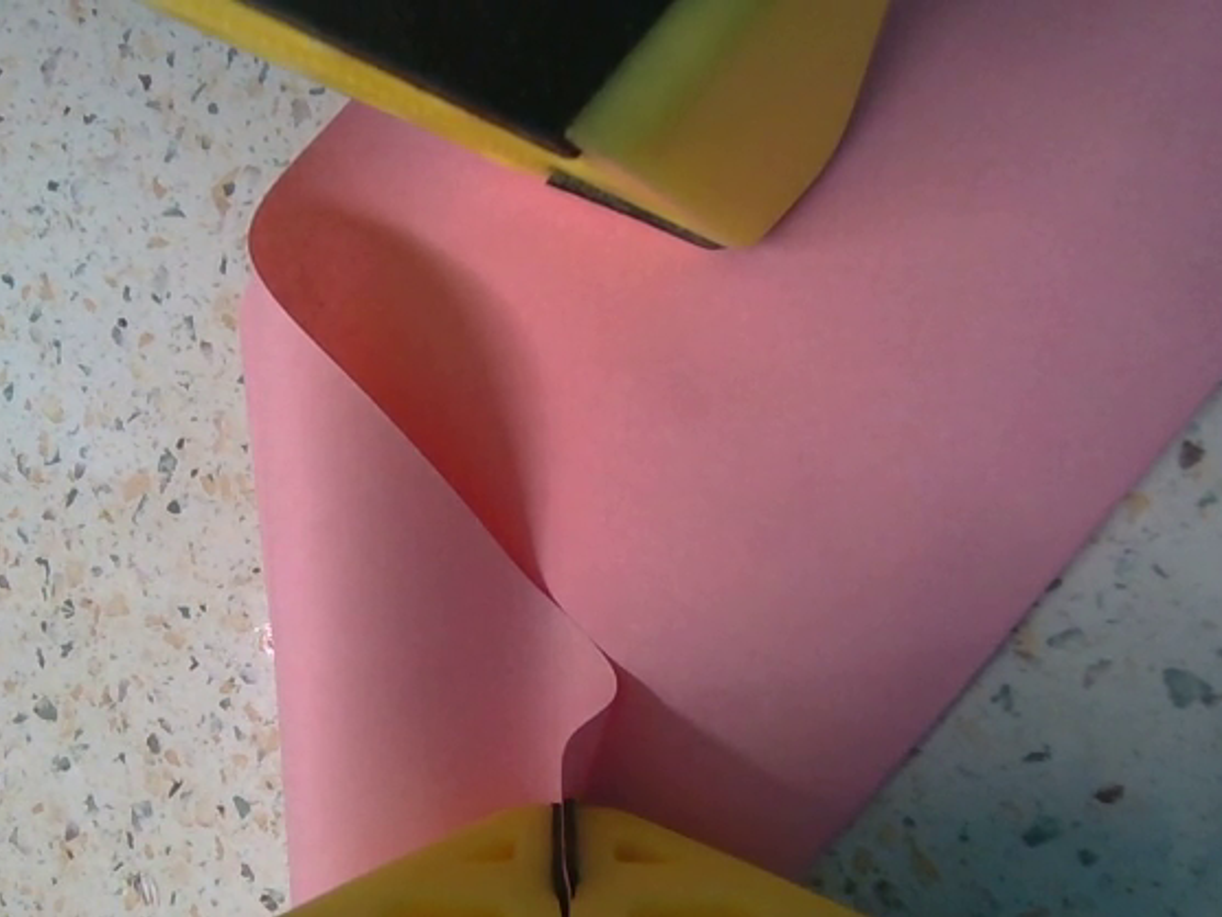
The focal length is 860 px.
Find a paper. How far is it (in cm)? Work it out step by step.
Location: (883, 420)
Edge pixels: (257, 465), (1182, 423)
Span in the image = sqrt((1182 - 257)^2 + (465 - 423)^2) = 926 px
Actual span: about 10.0 cm
Depth = focal length * actual span / span in the image = 860 * 10.0 / 926 = 9.3 cm
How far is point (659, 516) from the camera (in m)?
0.093
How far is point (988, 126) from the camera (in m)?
0.083
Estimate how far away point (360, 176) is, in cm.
10.7
